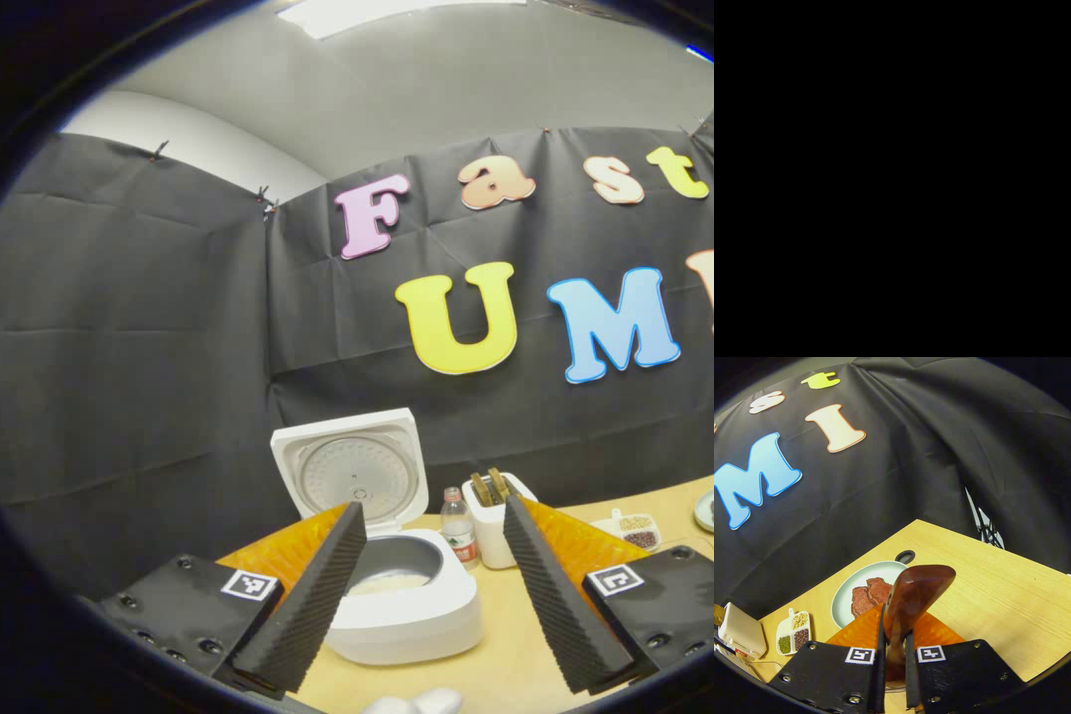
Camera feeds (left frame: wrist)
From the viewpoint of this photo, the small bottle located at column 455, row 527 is 0.53 meters away.
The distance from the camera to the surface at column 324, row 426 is 0.52 meters.
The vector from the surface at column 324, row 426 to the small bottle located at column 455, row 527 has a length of 0.35 meters.
